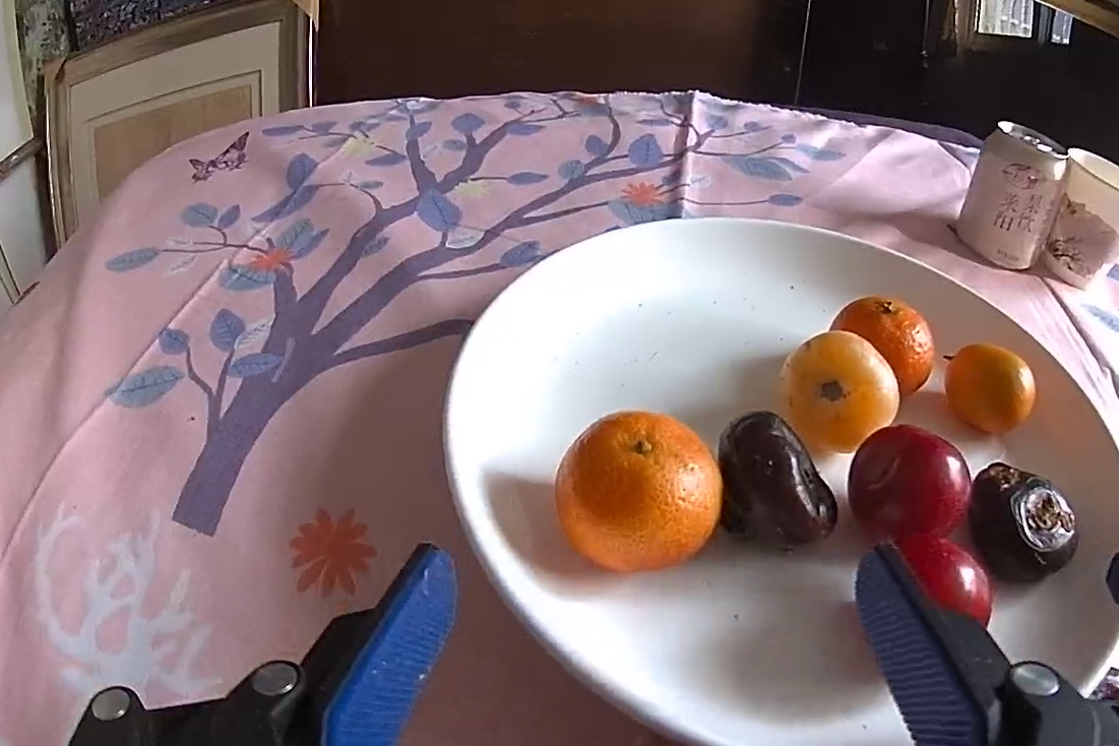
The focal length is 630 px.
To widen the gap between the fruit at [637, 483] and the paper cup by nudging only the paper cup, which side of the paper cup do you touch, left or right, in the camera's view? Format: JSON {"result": "left"}
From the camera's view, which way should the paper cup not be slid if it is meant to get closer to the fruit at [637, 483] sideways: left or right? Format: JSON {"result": "right"}
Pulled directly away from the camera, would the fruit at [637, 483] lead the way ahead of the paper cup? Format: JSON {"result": "no"}
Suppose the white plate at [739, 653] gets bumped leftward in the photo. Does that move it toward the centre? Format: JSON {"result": "yes"}
